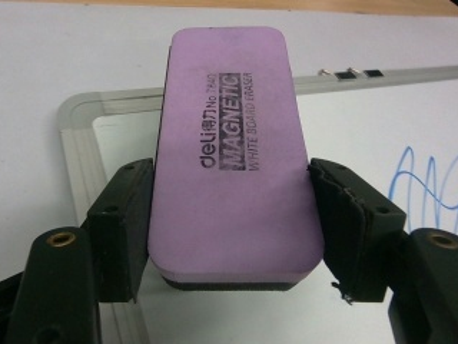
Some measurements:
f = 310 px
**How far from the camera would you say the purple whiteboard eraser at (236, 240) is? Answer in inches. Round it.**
3

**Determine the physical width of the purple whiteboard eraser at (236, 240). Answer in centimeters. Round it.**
4

